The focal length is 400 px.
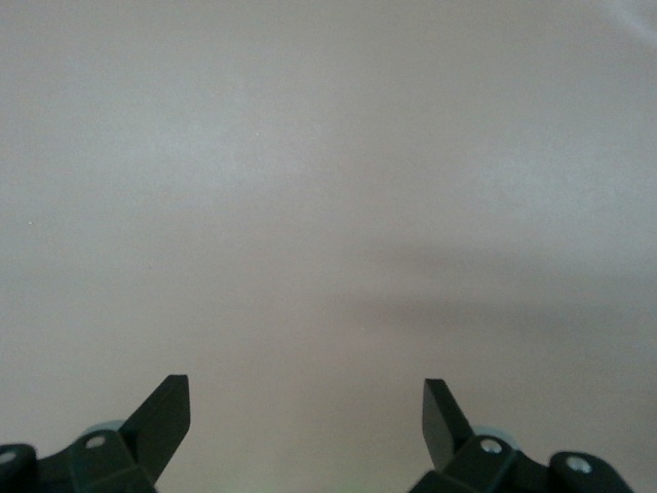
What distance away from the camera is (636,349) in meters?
0.66

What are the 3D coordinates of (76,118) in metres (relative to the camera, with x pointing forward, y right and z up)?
(0.601, -0.389, 0.202)

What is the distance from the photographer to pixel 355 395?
662 mm

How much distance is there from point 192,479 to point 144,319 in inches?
11.41

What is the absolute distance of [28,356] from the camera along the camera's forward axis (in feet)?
2.12

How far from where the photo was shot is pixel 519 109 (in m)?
0.61

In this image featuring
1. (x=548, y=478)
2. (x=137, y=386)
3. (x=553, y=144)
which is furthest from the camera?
(x=137, y=386)

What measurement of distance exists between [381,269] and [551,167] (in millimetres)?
310

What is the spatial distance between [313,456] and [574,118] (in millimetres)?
690

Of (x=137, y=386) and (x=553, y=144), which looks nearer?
(x=553, y=144)

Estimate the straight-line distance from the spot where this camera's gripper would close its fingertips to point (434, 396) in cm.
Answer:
5.5

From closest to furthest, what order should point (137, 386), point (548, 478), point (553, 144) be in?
point (548, 478), point (553, 144), point (137, 386)

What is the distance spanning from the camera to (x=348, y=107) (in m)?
0.60

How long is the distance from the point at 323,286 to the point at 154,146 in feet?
1.11

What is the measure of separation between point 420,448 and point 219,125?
0.62m

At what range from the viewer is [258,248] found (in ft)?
2.06

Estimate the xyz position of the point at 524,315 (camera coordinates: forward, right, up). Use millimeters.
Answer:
(647, 314, -106)

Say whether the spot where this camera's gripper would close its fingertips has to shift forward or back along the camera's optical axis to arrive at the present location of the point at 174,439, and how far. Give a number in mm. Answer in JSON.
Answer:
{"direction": "back", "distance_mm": 29}

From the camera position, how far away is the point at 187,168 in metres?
0.61

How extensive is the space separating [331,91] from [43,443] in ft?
2.45

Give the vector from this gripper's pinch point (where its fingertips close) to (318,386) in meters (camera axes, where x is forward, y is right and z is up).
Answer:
(0.495, -0.011, -0.163)

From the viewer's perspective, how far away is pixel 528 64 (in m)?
0.60

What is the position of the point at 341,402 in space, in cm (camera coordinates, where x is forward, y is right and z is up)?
(66.3, 1.6, -25.2)

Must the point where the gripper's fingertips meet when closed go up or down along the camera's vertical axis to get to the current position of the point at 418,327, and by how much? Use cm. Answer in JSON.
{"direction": "down", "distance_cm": 6.2}

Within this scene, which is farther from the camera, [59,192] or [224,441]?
[224,441]

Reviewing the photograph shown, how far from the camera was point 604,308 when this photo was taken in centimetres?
64.7

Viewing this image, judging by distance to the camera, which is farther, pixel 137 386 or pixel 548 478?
pixel 137 386
